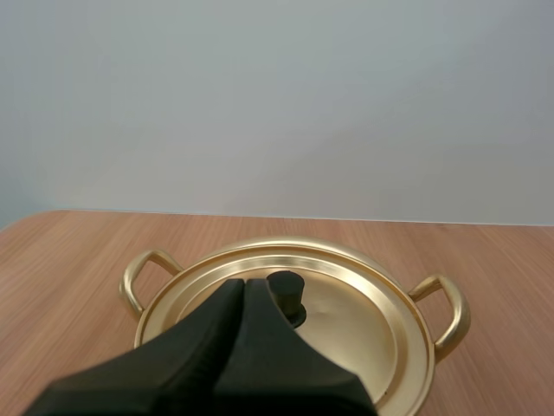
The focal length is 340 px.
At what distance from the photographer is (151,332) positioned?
7.71 inches

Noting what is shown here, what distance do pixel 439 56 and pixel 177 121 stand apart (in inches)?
11.39

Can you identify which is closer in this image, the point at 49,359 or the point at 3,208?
the point at 49,359

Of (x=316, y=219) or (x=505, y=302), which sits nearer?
(x=505, y=302)

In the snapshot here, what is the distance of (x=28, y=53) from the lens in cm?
35.0

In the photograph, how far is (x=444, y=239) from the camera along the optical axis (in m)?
0.410

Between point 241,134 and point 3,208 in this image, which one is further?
point 3,208

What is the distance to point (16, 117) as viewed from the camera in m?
0.386

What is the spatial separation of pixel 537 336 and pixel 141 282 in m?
0.362

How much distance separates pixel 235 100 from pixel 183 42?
76 mm

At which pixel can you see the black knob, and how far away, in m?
(289, 293), 0.196 m

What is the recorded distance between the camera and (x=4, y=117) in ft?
1.269

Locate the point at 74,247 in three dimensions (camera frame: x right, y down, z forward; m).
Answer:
(-0.237, 0.046, 0.380)

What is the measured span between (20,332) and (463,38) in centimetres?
48.7

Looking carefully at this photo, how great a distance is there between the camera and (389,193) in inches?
16.68

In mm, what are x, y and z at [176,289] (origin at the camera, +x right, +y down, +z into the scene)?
(-72, 55, 225)

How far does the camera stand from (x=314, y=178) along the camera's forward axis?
0.416 meters

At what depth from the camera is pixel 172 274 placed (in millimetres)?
254

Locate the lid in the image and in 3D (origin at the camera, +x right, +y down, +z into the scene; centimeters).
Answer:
[346,315], at (4.1, 7.0, 21.7)
